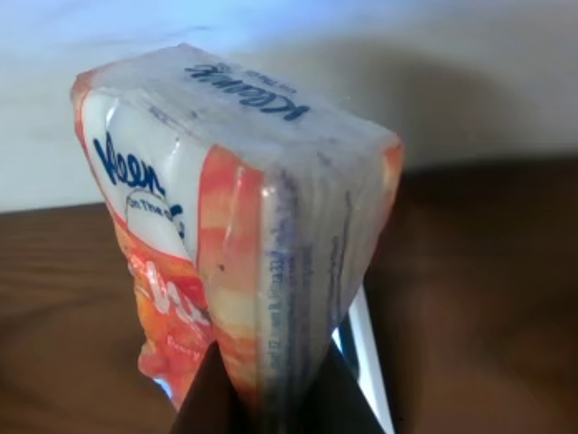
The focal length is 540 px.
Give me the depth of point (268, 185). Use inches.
Approximately 2.5 in.
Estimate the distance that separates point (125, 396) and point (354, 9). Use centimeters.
24.4 cm or so.
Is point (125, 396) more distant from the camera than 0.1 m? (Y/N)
Y.
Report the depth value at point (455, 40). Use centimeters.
Approximately 21.2 cm.
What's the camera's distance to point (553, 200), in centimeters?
About 30.1 cm from the camera.
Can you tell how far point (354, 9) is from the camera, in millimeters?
196 mm, roughly.
